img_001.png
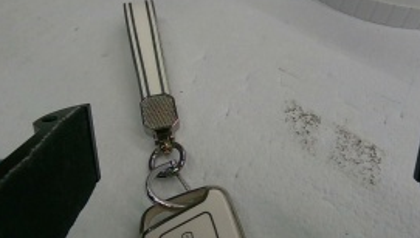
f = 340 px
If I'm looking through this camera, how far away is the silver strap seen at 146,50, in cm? 16.8 centimetres
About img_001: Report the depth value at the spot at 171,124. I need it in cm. 15.1 centimetres
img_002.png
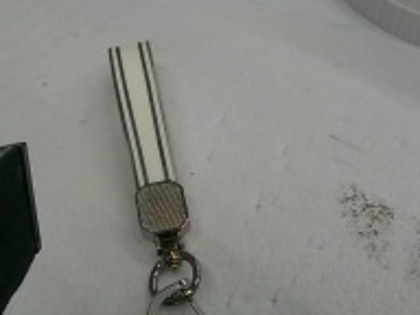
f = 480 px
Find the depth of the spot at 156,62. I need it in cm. 21.3 centimetres
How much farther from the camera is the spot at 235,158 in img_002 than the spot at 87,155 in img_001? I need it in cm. 8.5 centimetres
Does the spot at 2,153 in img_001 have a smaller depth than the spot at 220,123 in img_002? yes
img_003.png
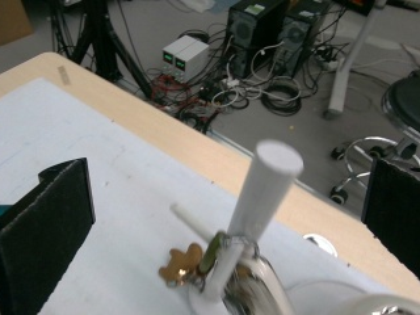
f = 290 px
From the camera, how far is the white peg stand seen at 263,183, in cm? 11.9 centimetres
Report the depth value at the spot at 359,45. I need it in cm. 149.1 centimetres
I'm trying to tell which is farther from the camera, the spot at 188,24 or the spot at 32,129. the spot at 188,24
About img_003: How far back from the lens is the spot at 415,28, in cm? 147.7 centimetres
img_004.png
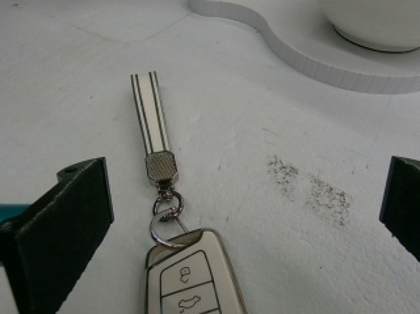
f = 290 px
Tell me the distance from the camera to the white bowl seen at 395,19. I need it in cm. 18.2 centimetres
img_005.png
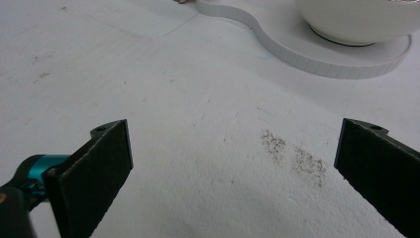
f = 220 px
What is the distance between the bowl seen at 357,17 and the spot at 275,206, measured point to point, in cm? 16.5 centimetres
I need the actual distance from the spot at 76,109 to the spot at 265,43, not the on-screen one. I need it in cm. 19.6 centimetres
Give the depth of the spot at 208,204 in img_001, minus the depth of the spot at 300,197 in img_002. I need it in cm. -4.4 centimetres
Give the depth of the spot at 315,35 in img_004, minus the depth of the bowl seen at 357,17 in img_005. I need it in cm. 5.8 centimetres
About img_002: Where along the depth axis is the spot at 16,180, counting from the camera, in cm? 9.0 centimetres
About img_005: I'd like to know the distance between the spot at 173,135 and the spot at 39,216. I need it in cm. 9.2 centimetres
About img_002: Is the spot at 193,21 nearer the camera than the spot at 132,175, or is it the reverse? the spot at 132,175
